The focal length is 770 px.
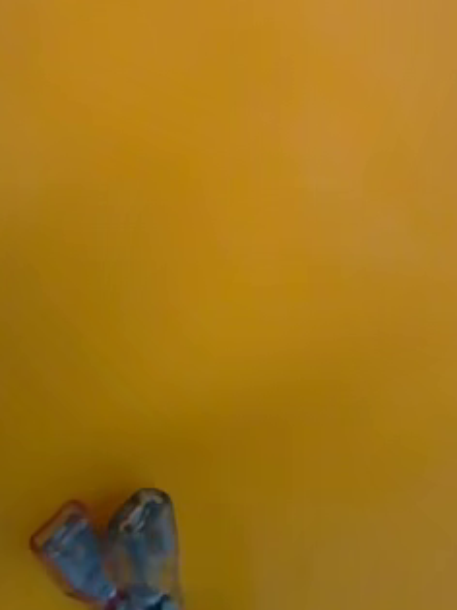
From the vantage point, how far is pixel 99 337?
78mm

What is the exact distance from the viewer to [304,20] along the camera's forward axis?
66mm

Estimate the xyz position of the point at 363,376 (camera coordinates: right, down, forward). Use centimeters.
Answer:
(1.4, 0.8, 8.2)

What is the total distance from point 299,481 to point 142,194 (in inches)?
1.50

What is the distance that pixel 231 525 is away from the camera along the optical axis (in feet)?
0.297

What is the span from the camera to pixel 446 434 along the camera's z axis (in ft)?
0.283

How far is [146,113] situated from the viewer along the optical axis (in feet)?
0.224

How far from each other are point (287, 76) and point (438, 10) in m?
0.014

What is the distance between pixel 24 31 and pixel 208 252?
0.086ft

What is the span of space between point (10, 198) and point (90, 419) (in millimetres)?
26

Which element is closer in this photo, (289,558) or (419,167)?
(419,167)

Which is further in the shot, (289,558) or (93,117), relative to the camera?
(289,558)

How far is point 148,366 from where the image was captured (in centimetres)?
8.0

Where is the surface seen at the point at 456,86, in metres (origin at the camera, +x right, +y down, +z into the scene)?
(0.020, -0.019, 0.069)

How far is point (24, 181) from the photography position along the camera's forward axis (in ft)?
0.230

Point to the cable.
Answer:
(122, 566)

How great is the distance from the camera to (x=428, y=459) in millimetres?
88
